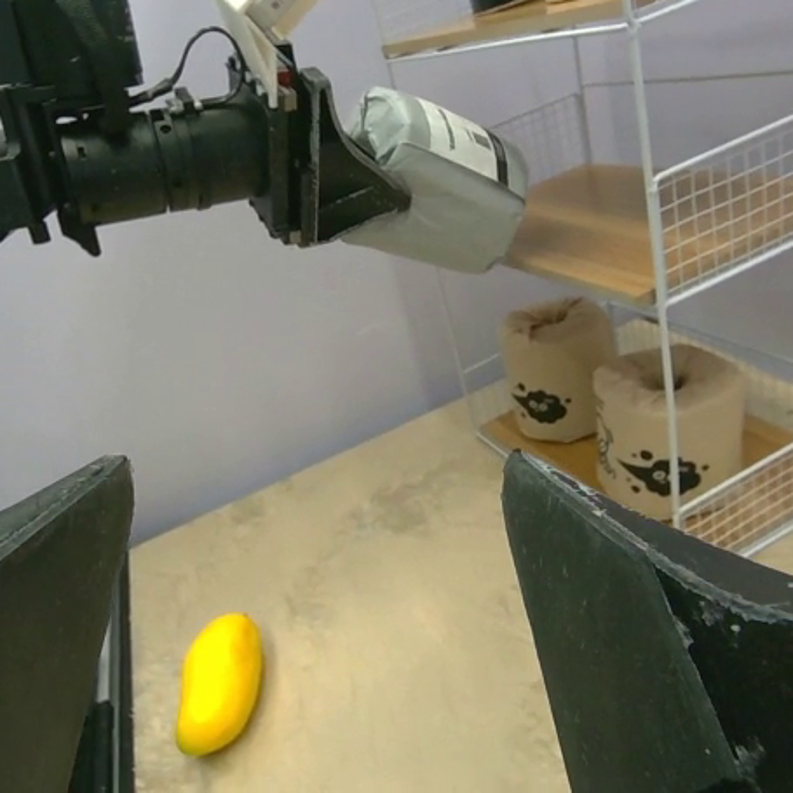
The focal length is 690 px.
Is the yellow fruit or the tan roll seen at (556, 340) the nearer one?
The yellow fruit
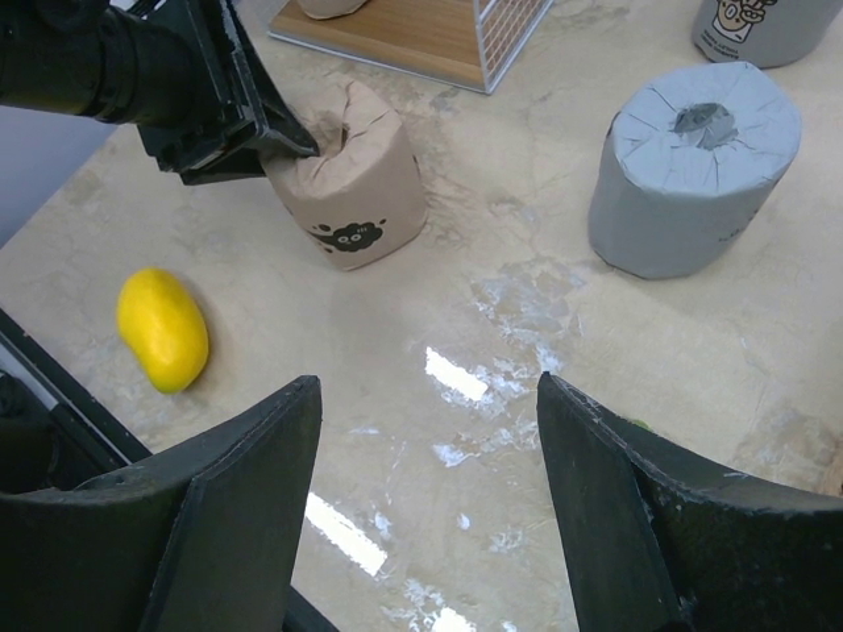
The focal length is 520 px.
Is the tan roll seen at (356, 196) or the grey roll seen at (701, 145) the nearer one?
The grey roll
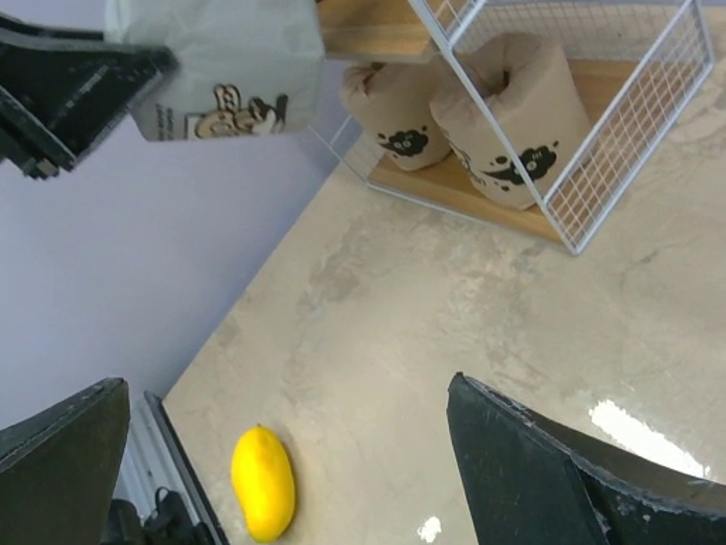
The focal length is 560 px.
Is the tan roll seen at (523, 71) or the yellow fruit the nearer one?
The tan roll
